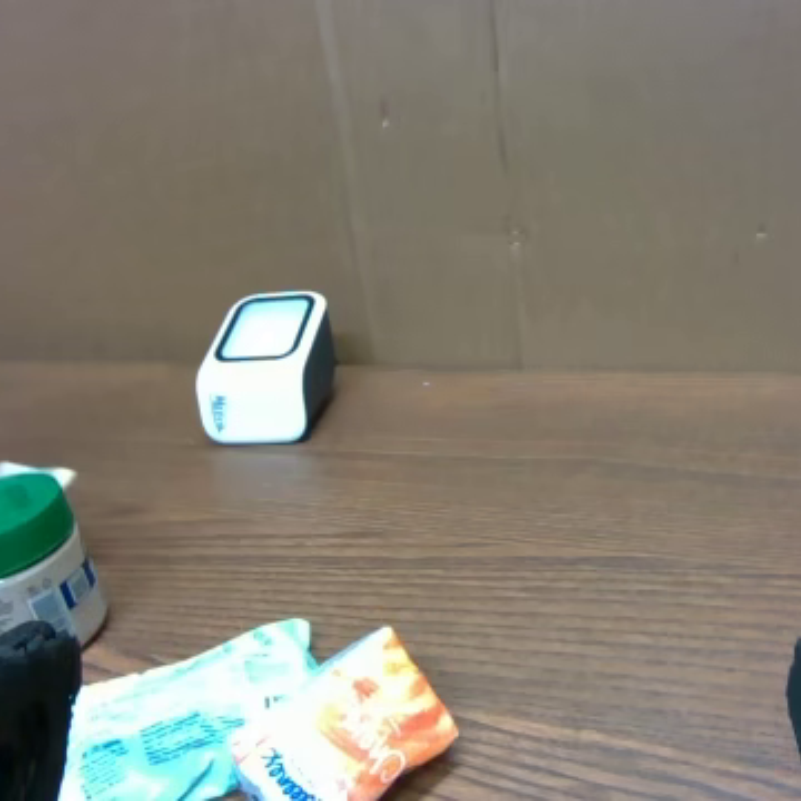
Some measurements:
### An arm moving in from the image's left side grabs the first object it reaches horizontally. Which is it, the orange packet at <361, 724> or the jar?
the jar

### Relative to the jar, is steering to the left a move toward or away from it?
toward

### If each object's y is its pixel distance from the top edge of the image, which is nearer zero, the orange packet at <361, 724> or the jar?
the jar

